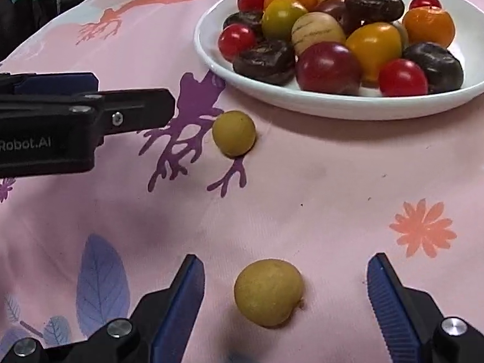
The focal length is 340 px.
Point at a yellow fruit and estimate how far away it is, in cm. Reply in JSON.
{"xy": [268, 289], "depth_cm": 12.6}
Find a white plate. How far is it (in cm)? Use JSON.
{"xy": [480, 46], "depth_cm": 23.6}
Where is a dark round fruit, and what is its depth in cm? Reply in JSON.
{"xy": [444, 71], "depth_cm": 19.4}
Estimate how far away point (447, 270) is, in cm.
14.2
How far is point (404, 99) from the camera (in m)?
0.166
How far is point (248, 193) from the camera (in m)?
0.182
